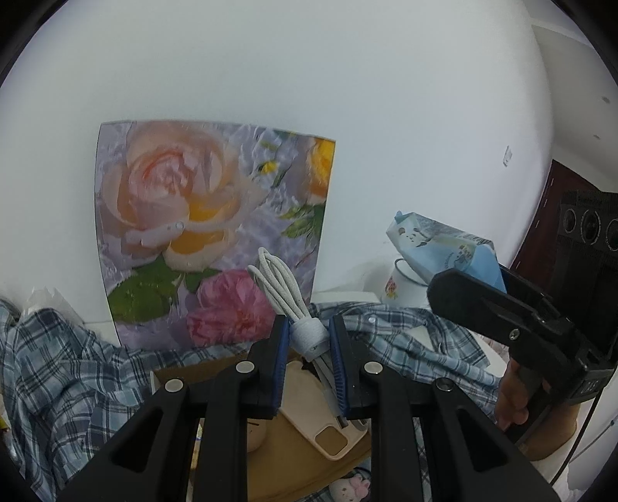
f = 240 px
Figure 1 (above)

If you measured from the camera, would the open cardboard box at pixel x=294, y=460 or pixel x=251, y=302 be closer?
the open cardboard box at pixel x=294, y=460
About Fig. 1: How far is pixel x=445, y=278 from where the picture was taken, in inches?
approximately 2.8 inches
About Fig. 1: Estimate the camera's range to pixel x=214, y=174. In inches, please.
approximately 9.2 inches
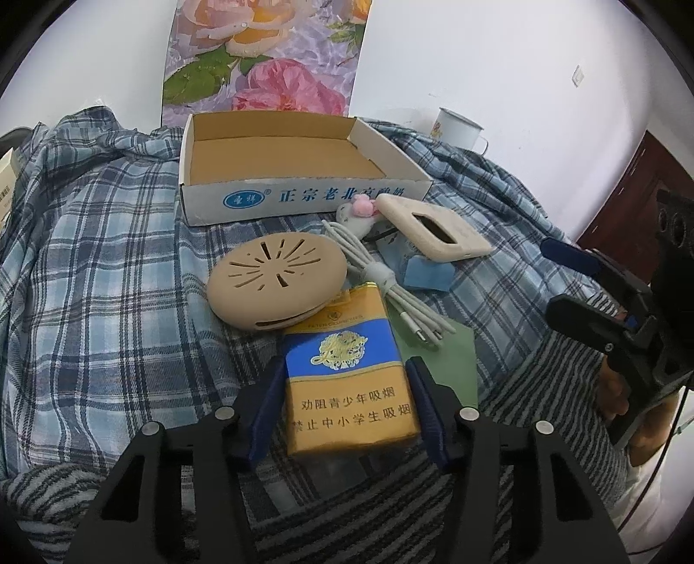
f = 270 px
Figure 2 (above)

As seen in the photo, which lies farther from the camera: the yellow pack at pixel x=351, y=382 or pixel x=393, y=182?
pixel x=393, y=182
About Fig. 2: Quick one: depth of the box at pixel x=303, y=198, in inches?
approximately 8.0 inches
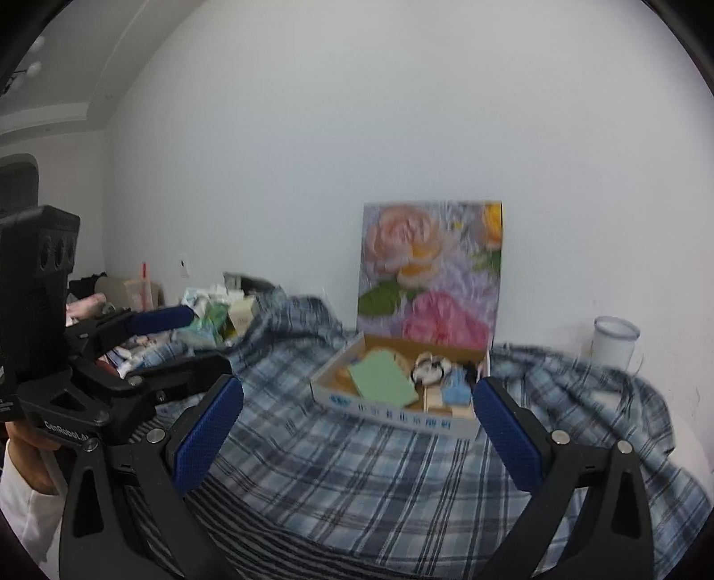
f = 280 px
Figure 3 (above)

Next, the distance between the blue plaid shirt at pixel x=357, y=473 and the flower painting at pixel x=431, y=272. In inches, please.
approximately 15.0 inches
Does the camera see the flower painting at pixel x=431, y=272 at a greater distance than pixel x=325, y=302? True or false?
false
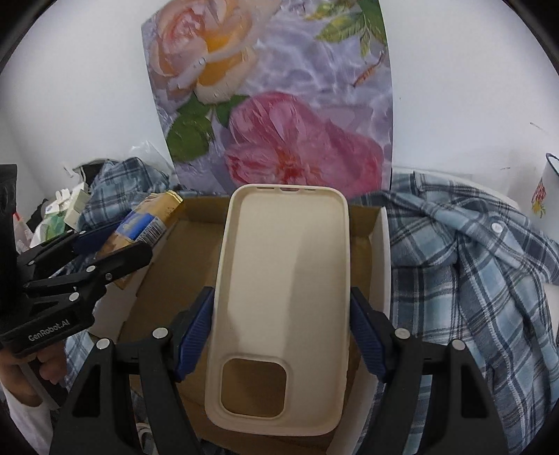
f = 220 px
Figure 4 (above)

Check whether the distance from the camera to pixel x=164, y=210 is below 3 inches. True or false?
false
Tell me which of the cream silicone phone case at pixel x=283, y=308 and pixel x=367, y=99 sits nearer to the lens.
the cream silicone phone case at pixel x=283, y=308
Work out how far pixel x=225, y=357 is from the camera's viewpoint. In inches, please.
approximately 3.8 inches
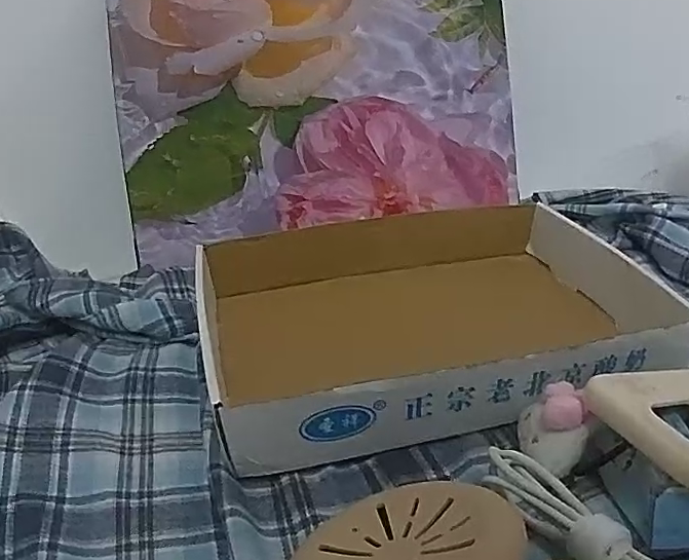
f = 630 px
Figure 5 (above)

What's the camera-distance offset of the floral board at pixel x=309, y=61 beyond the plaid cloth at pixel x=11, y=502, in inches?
approximately 7.9 inches
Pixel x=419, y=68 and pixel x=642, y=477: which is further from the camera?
pixel x=419, y=68
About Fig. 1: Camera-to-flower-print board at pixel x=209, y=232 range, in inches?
approximately 10.0 inches
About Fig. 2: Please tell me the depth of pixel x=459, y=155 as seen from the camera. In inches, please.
approximately 14.7 inches
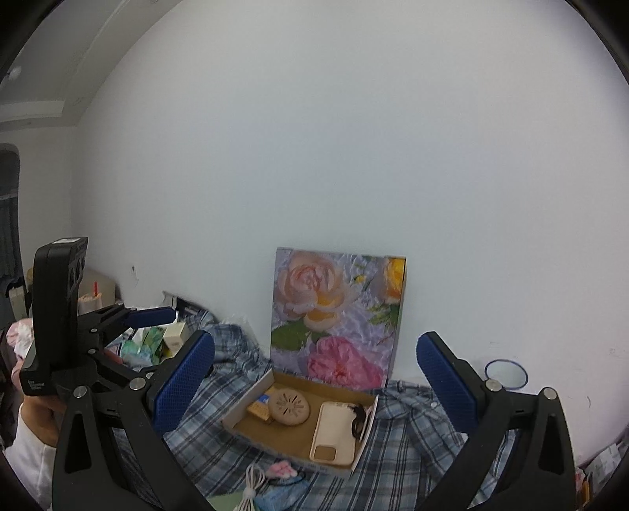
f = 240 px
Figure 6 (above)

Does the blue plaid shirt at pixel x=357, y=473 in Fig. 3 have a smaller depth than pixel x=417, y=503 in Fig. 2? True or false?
false
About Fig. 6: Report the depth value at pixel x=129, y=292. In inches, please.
approximately 39.1 inches
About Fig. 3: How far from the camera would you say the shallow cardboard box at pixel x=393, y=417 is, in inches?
approximately 12.7 inches
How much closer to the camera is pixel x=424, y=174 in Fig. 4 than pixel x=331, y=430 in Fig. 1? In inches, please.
2.2 inches
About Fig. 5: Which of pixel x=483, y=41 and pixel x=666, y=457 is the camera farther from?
pixel x=483, y=41
